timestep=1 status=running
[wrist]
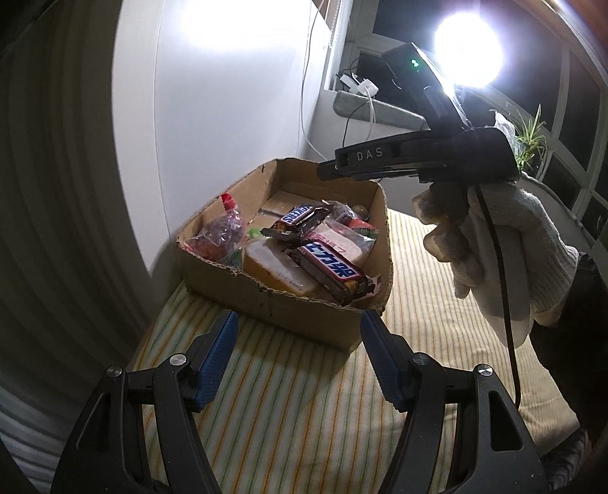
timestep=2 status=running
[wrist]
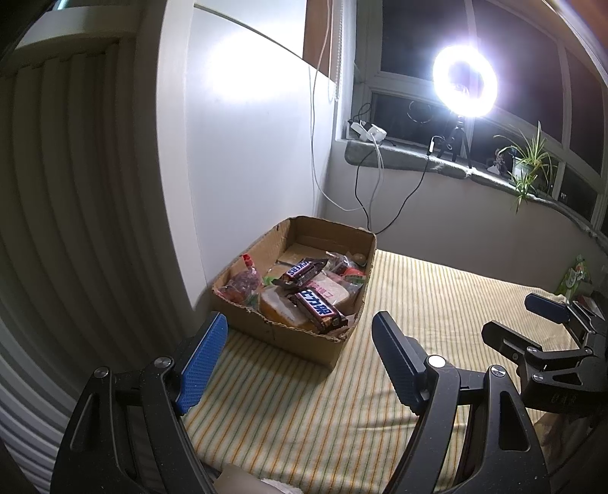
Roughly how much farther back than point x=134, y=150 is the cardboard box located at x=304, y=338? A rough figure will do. 7 cm.
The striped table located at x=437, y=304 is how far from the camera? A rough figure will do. 34 cm.
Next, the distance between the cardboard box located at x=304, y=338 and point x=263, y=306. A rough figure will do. 8 cm.
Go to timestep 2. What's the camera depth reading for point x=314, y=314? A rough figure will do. 24 cm.
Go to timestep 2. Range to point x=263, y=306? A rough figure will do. 29 cm.
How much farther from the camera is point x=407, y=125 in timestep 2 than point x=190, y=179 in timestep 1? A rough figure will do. 104 cm.
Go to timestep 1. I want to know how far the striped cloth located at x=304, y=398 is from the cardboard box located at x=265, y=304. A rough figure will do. 8 cm.
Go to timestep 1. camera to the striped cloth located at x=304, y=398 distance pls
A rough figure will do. 15 cm.
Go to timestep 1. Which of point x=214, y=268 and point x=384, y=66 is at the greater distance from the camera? Point x=384, y=66.
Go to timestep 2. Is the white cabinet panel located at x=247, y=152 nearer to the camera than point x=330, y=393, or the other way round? Point x=330, y=393.
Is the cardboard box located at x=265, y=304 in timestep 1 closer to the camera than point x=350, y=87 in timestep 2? Yep.
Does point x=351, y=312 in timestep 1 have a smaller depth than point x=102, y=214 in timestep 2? Yep.
